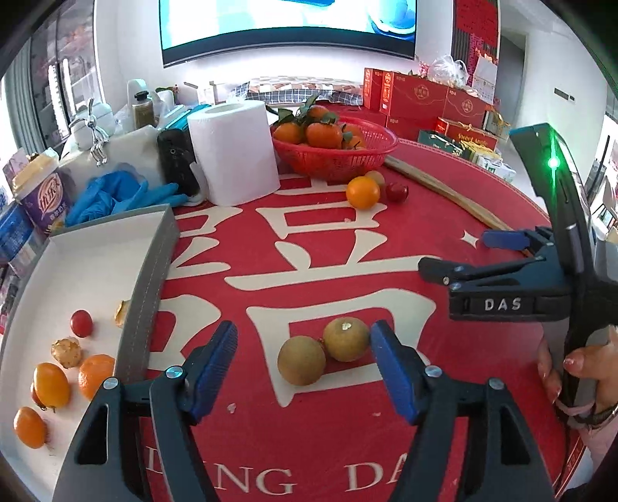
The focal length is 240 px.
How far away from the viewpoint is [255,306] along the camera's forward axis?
158 mm

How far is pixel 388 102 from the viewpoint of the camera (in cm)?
109.8

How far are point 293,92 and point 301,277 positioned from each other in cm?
148.3

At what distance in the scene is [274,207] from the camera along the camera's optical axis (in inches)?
9.18

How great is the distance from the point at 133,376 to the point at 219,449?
65 millimetres

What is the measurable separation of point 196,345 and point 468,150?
1523 mm

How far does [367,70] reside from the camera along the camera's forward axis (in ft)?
3.590

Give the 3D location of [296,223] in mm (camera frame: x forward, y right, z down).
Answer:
(217, -7, -37)

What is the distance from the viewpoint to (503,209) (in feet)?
0.835

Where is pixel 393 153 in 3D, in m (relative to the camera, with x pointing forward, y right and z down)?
(0.345, 0.150, -0.184)

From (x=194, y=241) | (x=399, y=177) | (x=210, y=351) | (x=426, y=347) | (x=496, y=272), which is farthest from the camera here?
(x=399, y=177)

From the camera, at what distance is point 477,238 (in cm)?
20.7

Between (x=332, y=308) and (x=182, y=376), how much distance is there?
4.25 inches

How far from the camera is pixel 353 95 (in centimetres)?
125.8

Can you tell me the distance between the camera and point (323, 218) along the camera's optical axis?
0.221 metres

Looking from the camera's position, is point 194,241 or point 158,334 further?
point 194,241
